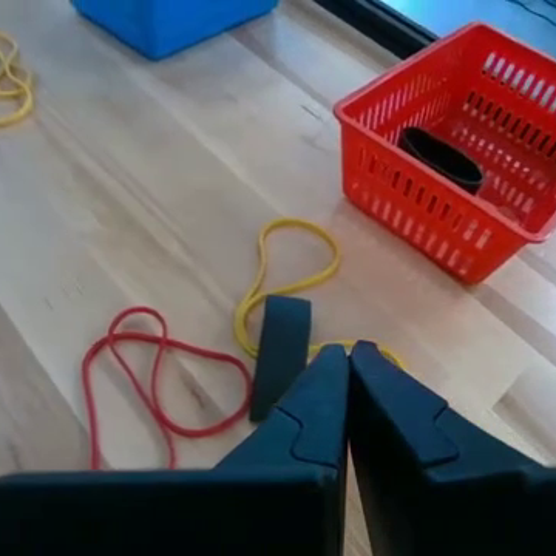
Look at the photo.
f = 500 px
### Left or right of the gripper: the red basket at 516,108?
right

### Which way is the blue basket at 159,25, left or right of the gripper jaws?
left

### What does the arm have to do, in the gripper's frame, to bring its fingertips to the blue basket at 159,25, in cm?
10.2 cm left, then 9.4 cm up, then 25.1 cm forward

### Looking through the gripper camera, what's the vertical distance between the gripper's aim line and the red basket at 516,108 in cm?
4.5 cm up

